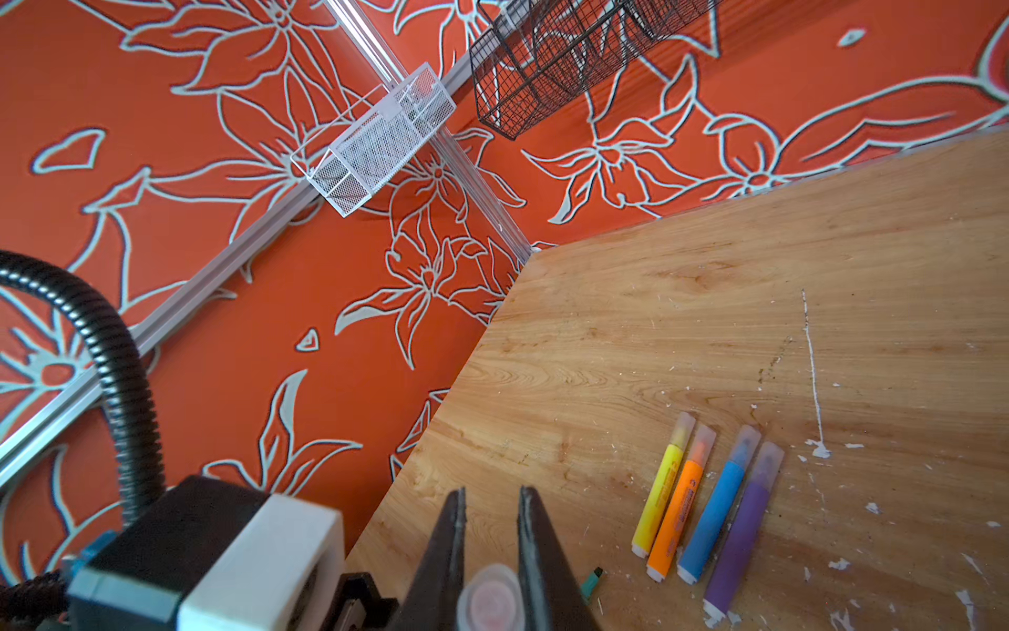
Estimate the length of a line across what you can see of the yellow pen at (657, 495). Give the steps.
Actual size ≈ 13.4 cm
Edges: (637, 555), (687, 413)
Size in the image = sqrt((687 - 637)^2 + (555 - 413)^2) = 151 px
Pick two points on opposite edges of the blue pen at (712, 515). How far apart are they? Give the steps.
Actual size ≈ 13.4 cm
Edges: (684, 580), (752, 427)
Size in the image = sqrt((752 - 684)^2 + (580 - 427)^2) = 167 px
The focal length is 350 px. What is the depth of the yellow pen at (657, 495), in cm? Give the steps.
Distance from the camera = focal length * actual size / size in the image = 350 * 13.4 / 151 = 31.1 cm
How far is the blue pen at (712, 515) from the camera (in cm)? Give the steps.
Distance from the camera = focal length * actual size / size in the image = 350 * 13.4 / 167 = 28.1 cm
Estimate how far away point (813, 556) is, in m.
0.25
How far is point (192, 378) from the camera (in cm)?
51.1
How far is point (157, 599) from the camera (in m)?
0.07
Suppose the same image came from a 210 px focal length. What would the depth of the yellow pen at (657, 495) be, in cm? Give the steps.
Distance from the camera = focal length * actual size / size in the image = 210 * 13.4 / 151 = 18.6 cm
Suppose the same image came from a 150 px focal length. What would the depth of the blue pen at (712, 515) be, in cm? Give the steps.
Distance from the camera = focal length * actual size / size in the image = 150 * 13.4 / 167 = 12.0 cm
